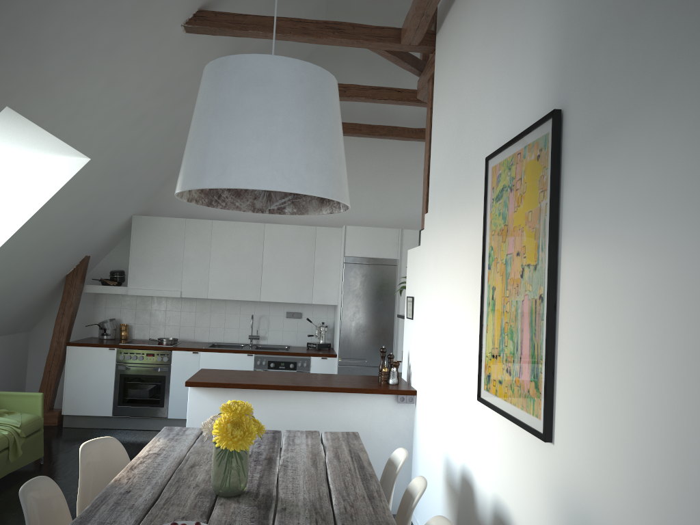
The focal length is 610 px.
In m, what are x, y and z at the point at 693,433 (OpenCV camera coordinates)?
(0.78, 0.39, 1.38)

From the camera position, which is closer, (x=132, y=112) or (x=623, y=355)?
(x=623, y=355)

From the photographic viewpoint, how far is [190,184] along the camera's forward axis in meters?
2.19

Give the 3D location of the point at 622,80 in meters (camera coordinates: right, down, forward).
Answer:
(0.80, -0.53, 1.78)

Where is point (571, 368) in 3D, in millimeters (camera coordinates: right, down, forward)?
(731, 349, 2004)

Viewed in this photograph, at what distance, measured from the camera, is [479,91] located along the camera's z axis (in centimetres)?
327

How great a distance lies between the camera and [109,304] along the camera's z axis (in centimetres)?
729

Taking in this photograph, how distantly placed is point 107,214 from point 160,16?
108 inches

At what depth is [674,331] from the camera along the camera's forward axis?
4.82ft

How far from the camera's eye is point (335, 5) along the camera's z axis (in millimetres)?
6696

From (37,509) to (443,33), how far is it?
3.69 meters

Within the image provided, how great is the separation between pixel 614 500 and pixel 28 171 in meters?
4.83

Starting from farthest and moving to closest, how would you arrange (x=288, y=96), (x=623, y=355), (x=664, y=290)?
(x=288, y=96), (x=623, y=355), (x=664, y=290)

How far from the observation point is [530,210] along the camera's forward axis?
7.74ft

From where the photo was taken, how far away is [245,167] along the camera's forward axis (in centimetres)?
211

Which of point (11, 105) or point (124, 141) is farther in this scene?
point (124, 141)

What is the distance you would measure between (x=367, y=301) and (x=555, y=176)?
4711mm

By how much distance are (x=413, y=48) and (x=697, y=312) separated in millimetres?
3688

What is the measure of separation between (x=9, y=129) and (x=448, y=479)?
142 inches

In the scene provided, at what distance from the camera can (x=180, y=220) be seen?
6.96 metres

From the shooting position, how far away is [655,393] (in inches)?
60.2

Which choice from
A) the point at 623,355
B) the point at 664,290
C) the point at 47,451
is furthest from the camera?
the point at 47,451

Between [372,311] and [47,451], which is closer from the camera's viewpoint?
[47,451]
